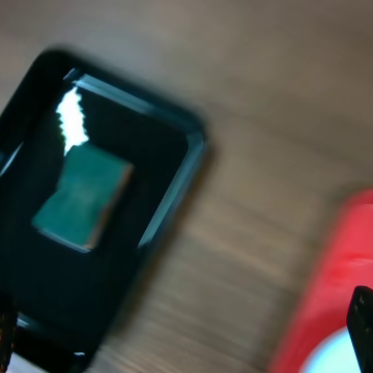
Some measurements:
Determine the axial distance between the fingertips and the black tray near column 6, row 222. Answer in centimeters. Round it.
About 22 centimetres
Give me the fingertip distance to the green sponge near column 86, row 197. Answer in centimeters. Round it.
About 24 centimetres
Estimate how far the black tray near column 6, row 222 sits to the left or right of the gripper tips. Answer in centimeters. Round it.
18 centimetres left
